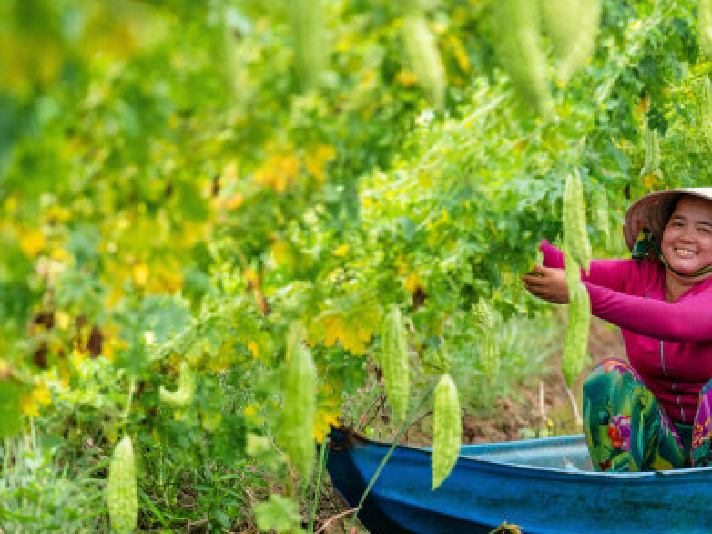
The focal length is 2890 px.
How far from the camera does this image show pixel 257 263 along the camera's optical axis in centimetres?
1010

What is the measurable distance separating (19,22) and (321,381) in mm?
5708

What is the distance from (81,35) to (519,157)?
16.2 feet

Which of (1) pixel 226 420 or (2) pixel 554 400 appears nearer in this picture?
(1) pixel 226 420

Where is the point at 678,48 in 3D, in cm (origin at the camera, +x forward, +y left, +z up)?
(1280, -143, 97)

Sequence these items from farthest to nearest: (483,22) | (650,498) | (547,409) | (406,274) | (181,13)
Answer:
(547,409)
(650,498)
(406,274)
(483,22)
(181,13)

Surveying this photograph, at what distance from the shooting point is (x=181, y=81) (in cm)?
792

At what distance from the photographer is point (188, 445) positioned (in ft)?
38.2

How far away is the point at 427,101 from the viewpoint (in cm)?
912

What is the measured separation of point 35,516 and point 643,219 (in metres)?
4.86

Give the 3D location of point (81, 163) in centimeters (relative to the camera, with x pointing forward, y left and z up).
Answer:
(835, 79, 30)

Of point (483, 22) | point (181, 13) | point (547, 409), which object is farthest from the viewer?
point (547, 409)

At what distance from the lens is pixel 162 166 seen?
8.40 meters

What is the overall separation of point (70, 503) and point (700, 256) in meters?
3.98

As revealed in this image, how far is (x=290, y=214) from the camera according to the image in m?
9.48

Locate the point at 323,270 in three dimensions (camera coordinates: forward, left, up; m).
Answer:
(10.70, 0.12, -0.01)

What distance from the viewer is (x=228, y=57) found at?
25.8 feet

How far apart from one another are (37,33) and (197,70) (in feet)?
5.55

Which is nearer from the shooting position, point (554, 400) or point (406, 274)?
point (406, 274)

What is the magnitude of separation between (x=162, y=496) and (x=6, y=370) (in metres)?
3.31

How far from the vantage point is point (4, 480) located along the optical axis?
35.6 ft

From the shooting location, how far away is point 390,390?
10368 millimetres

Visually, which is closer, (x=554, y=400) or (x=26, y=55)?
(x=26, y=55)
